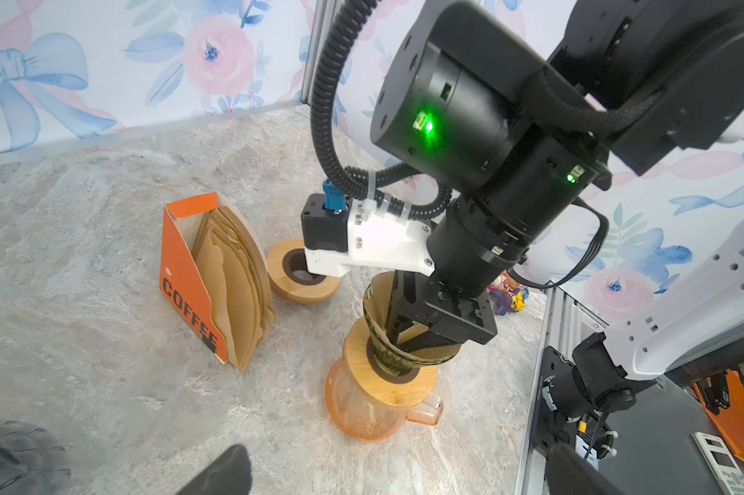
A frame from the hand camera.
As the wrist camera sees it, which direction, left or right, takes the gripper away from contact with the spare wooden collar?

Right

In a depth image where larger numbers mean farther from the camera, which would have the larger value, the spare wooden collar or the coffee filter?

The spare wooden collar

For an observer way out past the spare wooden collar and the green dripper, facing the camera, which would be the background object, the green dripper or the spare wooden collar?

The green dripper

If the gripper slid straight sideways into the spare wooden collar, which side of the spare wooden collar, as the camera sees it, would take the hit, left or right?

Right

